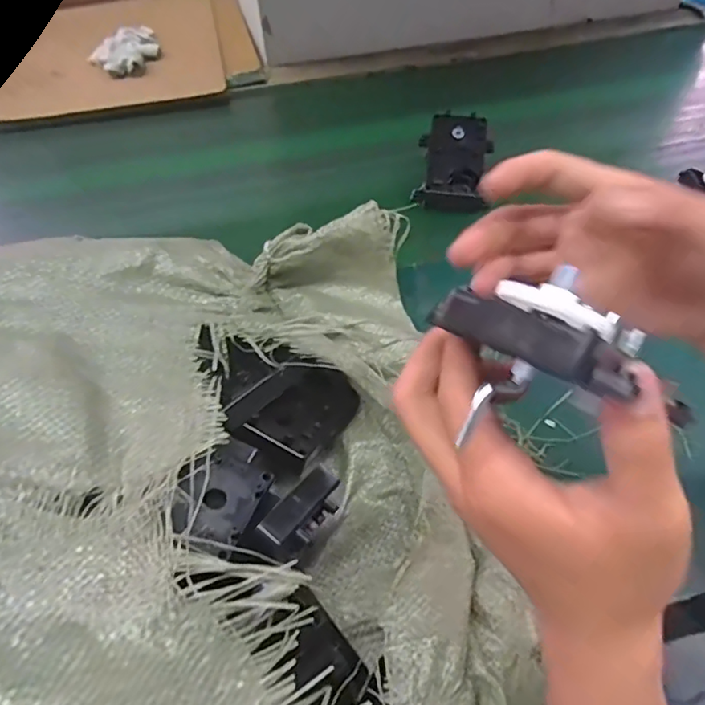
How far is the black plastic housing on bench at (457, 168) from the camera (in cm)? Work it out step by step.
Edge pixels: (448, 112), (448, 211)
Real size ≈ 10.5 cm
Apparent size = 211 - 112 = 99 px
Focal length ≈ 570 px
Depth = focal length * real size / apparent size = 570 * 10.5 / 99 = 60.5 cm
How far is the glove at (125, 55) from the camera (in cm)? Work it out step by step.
Edge pixels: (89, 55), (160, 55)
Real size ≈ 10.4 cm
Apparent size = 160 - 89 = 71 px
Depth = focal length * real size / apparent size = 570 * 10.4 / 71 = 83.5 cm
